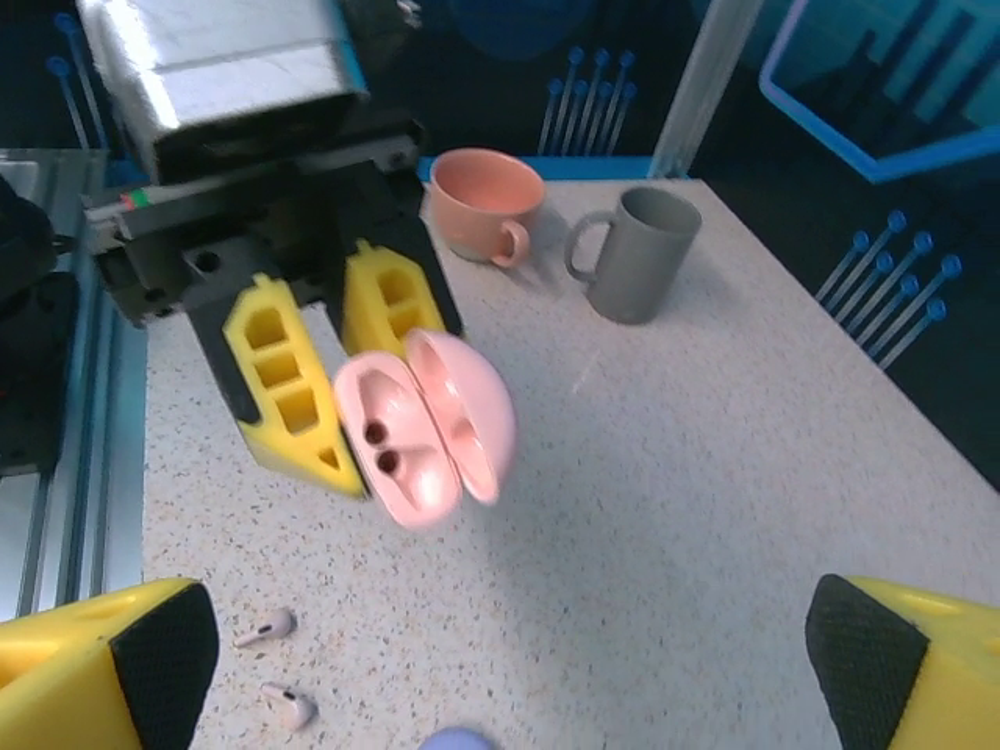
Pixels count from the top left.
| the pink charging case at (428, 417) L/R of the jaws | Left |
| the small earbud at (297, 710) L/R of the jaws | Left |
| gripper advance to level with the small earbud at (297, 710) | 15 centimeters |
| Own-frame vertical gripper shift toward the small earbud at (297, 710) | Down |
